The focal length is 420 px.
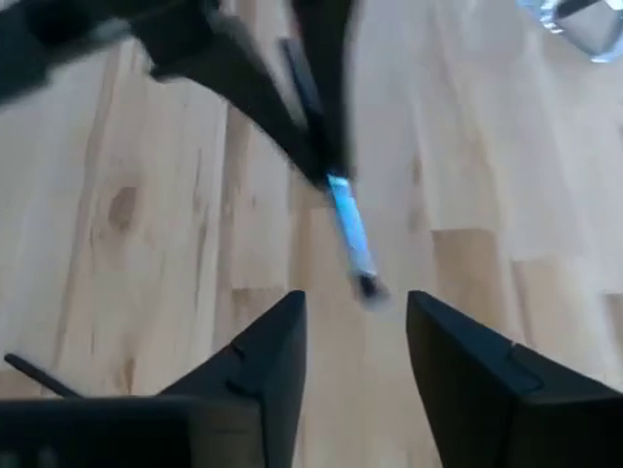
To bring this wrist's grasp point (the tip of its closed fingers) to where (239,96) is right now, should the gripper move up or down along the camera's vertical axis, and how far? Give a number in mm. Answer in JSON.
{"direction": "up", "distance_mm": 65}

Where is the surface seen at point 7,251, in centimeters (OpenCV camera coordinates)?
(-19.4, 1.1, 27.2)

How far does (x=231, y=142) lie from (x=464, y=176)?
15.7 centimetres

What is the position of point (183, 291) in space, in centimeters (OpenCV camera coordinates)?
(-7.6, 3.4, 25.4)

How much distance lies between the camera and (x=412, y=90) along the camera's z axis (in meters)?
0.296

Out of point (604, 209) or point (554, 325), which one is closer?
point (554, 325)

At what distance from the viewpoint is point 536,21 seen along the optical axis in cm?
31.1

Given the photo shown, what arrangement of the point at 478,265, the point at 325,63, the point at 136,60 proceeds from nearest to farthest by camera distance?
the point at 325,63 < the point at 478,265 < the point at 136,60

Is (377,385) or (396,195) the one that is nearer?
(377,385)

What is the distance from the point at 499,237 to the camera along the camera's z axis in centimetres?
25.1

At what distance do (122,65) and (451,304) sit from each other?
29.5 centimetres

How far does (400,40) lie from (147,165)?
206 mm

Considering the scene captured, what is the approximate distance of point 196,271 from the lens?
258 mm

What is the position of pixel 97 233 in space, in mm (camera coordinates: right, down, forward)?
(-137, 0, 272)

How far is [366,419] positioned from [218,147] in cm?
19.5

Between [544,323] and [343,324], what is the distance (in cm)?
11.2

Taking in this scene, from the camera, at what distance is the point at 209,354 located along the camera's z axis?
0.239 meters

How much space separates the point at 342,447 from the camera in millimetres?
215

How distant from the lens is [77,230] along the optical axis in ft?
0.900

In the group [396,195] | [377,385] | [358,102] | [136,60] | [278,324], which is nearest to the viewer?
[278,324]

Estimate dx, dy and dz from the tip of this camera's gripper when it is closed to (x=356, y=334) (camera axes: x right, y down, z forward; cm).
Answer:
(1.2, 3.8, 12.7)

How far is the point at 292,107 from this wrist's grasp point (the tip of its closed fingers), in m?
0.082

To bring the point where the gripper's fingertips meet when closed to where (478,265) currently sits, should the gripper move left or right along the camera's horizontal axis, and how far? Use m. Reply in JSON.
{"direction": "right", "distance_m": 0.085}

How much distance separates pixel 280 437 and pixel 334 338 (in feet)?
0.549

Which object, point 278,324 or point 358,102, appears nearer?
point 278,324

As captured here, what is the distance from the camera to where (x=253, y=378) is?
6.2 centimetres

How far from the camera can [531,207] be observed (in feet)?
0.841
